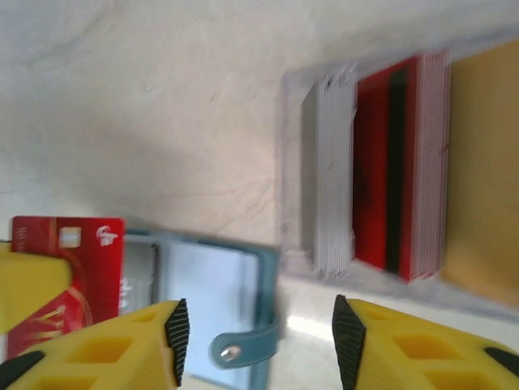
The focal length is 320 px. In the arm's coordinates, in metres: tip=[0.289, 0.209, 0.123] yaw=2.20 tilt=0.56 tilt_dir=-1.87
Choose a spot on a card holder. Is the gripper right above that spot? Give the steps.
Card holder: at (225, 279)
Spot straight below the gripper: (323, 248)
Error right in the image ≈ -0.066 m
Error up in the image ≈ -0.024 m
Image right, in the arm's axes = (cos(yaw), sin(yaw)) = (cos(2.20), sin(2.20)) = (-0.589, 0.808)
Image up, in the arm's axes = (-sin(yaw), cos(yaw)) = (-0.808, -0.589)
Move = error right × image right + error up × image up = -0.066 × (-0.589, 0.808) + (-0.024) × (-0.808, -0.589) = (0.058, -0.039) m
Target = tip + move = (0.289, 0.209) + (0.058, -0.039) = (0.347, 0.170) m
Length of the move = √(0.058² + (-0.039)²) = 0.070 m
Lined up (within 0.02 m)? 0.070 ≥ 0.02, so no
